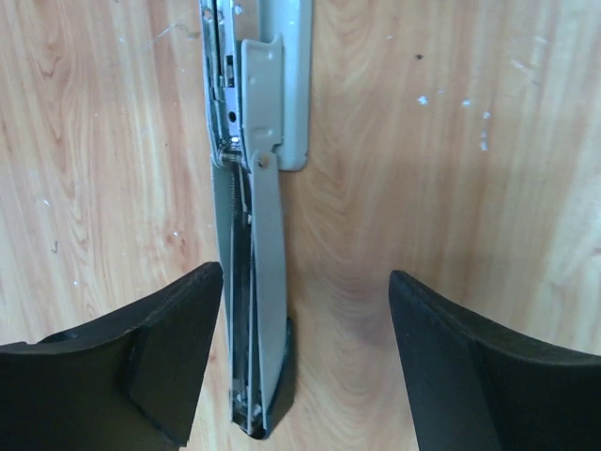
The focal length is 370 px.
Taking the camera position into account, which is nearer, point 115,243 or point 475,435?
point 475,435

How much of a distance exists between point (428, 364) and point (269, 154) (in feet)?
0.303

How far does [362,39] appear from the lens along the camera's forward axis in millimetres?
132

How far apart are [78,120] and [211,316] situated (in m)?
0.171

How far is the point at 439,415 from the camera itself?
92 mm

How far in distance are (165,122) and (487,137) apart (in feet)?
0.501

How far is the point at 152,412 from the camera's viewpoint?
87 mm

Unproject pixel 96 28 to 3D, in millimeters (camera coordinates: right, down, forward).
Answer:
(-113, -108, 196)

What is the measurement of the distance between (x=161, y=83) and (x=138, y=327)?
0.476 feet

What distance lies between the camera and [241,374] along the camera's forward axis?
0.176 metres

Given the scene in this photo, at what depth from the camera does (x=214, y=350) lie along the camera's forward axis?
225mm

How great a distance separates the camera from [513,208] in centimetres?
12.4

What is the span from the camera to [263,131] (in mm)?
139

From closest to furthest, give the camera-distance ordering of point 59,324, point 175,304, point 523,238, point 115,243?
point 175,304 < point 523,238 < point 115,243 < point 59,324

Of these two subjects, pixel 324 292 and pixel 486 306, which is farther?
pixel 324 292

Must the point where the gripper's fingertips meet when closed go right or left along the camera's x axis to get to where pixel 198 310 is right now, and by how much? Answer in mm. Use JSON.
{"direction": "left", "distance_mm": 35}

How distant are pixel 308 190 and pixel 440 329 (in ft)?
0.287

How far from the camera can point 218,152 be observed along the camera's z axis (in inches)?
5.64

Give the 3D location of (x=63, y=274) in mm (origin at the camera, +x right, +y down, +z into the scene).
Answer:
(-195, 37, 291)

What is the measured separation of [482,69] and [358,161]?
0.172 ft

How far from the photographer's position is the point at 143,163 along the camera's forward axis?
20.8cm

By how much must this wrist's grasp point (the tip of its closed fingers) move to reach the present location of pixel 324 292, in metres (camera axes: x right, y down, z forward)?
(0.009, 0.011, 0.023)

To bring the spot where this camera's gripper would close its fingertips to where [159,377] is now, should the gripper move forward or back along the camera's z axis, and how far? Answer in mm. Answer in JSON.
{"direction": "back", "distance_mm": 58}

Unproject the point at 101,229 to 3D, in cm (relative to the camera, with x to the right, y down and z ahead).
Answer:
(-13.9, 0.1, 24.7)

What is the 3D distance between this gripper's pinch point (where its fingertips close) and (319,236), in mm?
23

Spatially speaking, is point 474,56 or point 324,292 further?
point 324,292

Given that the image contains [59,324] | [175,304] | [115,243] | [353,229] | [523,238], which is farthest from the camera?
[59,324]
